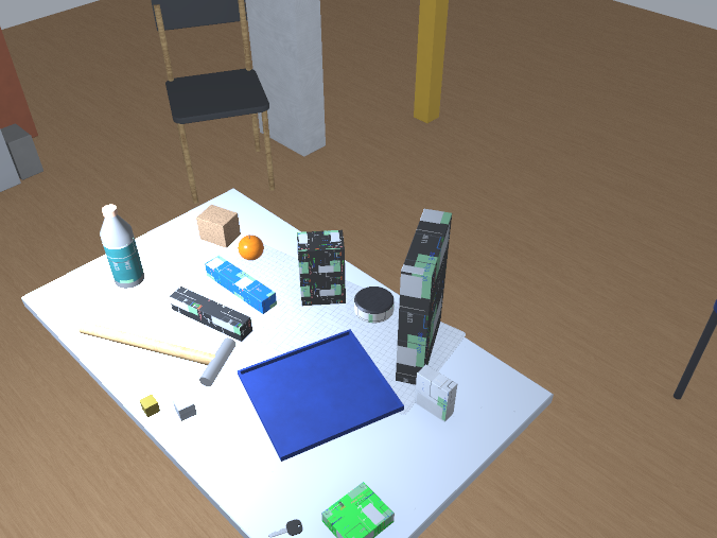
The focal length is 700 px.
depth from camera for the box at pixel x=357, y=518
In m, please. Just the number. 1.11
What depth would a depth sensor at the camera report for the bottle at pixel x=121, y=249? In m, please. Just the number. 1.50
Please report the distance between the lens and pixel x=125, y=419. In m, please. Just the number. 2.45
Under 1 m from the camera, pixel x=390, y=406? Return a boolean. False
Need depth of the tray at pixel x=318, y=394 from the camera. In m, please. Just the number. 1.34
